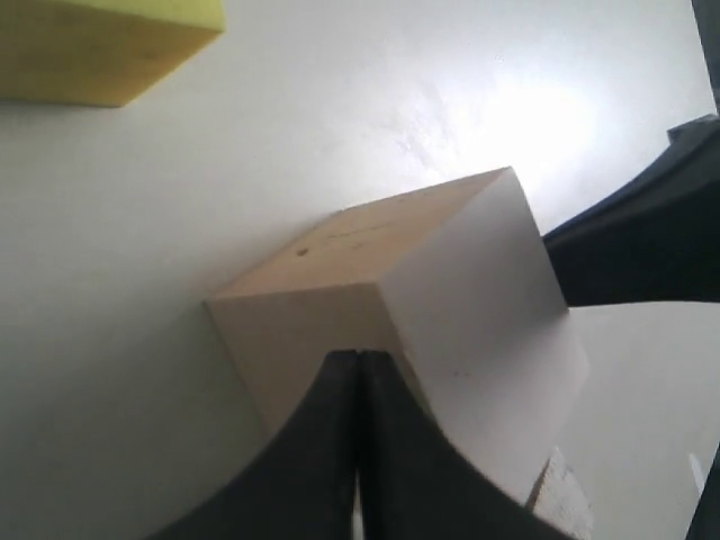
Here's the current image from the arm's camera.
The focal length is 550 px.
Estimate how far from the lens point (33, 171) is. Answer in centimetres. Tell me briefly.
In this image, the depth of point (33, 171) is roughly 15.3 centimetres.
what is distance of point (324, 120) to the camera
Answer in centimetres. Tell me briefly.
The z-distance from the camera to point (324, 120) is 23.3 centimetres.
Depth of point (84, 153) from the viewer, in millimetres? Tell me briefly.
The distance from the camera to point (84, 153) is 163 millimetres.
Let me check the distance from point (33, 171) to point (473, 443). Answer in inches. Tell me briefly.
The real-world distance between point (33, 171) and point (473, 443) is approximately 5.3 inches.
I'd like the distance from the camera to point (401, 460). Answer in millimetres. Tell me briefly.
Point (401, 460) lies at roughly 76 millimetres from the camera.
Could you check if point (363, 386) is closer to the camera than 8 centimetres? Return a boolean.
False
